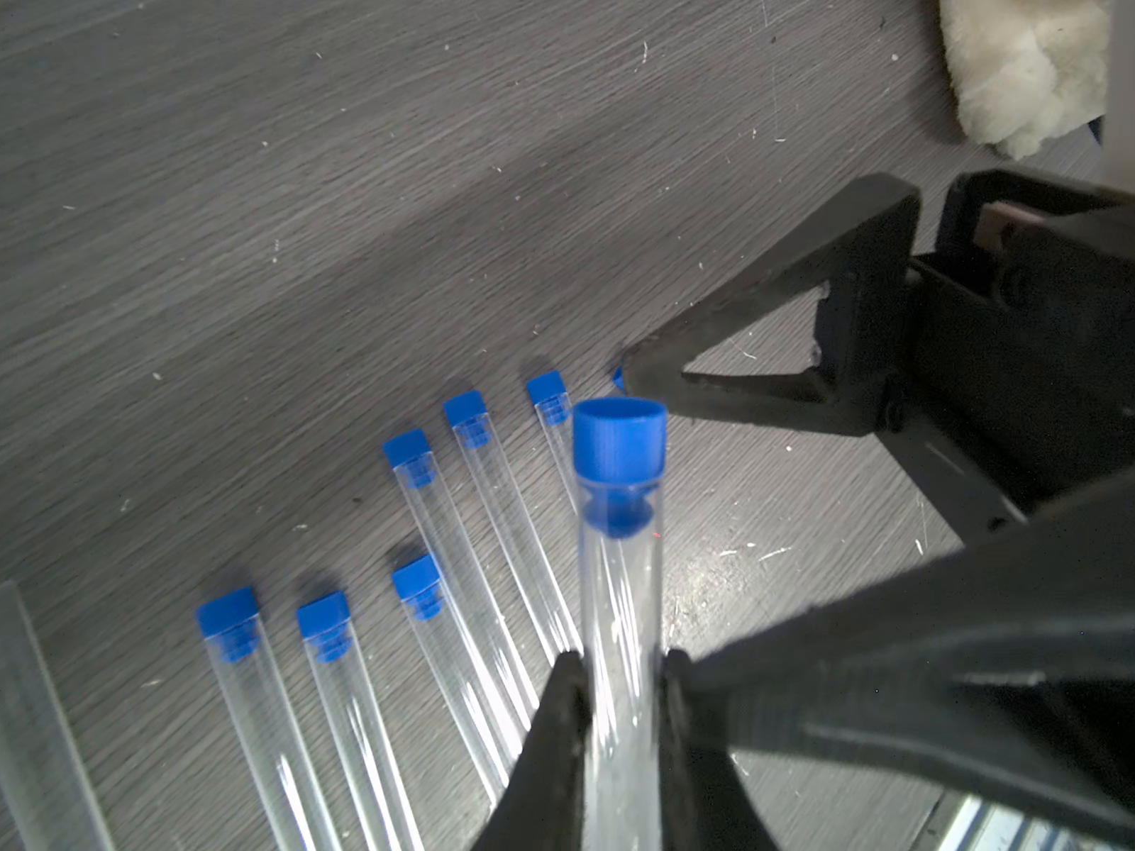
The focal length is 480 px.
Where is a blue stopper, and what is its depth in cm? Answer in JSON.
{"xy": [324, 618], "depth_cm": 17.2}
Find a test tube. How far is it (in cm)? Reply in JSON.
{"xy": [229, 618], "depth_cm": 16.7}
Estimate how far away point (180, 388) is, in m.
0.172
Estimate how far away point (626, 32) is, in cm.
25.5
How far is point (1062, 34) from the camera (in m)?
0.305
